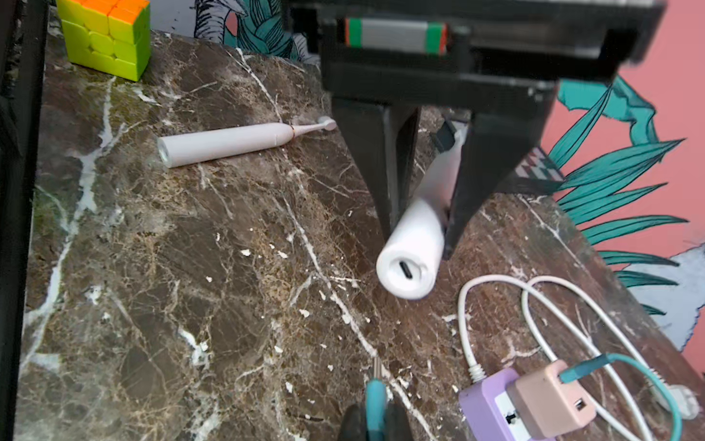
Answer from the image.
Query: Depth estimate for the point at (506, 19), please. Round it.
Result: Around 8 centimeters.
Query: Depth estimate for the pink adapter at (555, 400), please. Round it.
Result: Around 22 centimeters.
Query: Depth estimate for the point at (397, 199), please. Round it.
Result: Around 14 centimeters.
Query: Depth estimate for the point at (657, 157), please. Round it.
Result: Around 50 centimeters.
